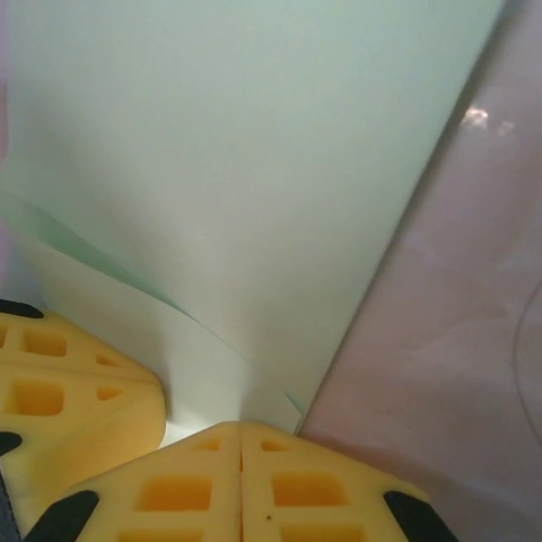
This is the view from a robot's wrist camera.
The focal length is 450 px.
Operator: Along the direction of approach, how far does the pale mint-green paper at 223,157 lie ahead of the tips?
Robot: ~7 millimeters
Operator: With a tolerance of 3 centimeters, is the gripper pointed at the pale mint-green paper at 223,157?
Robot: no
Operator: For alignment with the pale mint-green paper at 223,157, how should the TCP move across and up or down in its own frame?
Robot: left by 4 millimeters / up by 58 millimeters
